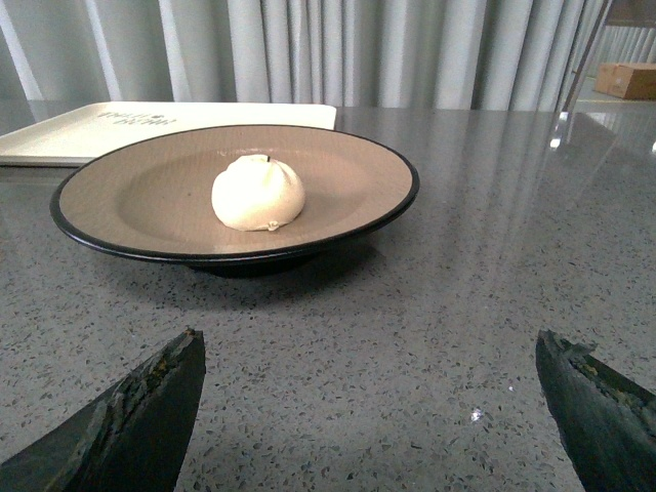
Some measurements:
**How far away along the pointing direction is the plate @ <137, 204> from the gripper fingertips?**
17.2 centimeters or so.

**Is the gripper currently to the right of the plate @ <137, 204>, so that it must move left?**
Yes

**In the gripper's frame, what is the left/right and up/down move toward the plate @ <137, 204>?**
The gripper should go 13.5 centimeters left and 3.8 centimeters down.

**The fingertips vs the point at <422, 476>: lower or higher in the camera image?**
In the camera image, the fingertips appear higher than the point at <422, 476>.

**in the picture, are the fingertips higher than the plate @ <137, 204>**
No.

